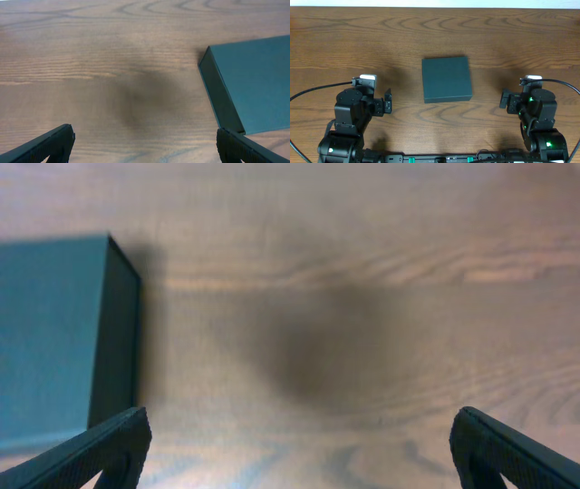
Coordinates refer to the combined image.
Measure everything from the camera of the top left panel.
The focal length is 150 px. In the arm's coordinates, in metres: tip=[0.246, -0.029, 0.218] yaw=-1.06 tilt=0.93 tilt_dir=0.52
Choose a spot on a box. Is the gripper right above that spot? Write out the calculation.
Box: pixel (251, 86)
Going straight down, the gripper lands at: (147, 150)
Gap right in the image ≈ 0.190 m
Gap up in the image ≈ 0.101 m
Image right, in the arm's axes = (cos(yaw), sin(yaw)) = (cos(-1.06), sin(-1.06)) = (0.489, -0.872)
Image up, in the arm's axes = (-sin(yaw), cos(yaw)) = (0.872, 0.489)
Move = gap right * image right + gap up * image up = 0.190 * (0.489, -0.872) + 0.101 * (0.872, 0.489) = (0.181, -0.116) m
New position = tip + move = (0.246, -0.029) + (0.181, -0.116) = (0.427, -0.145) m
Length of the move = sqrt(0.181^2 + (-0.116)^2) = 0.215 m
Lined up (within 0.02 m)? 0.215 >= 0.02, so no
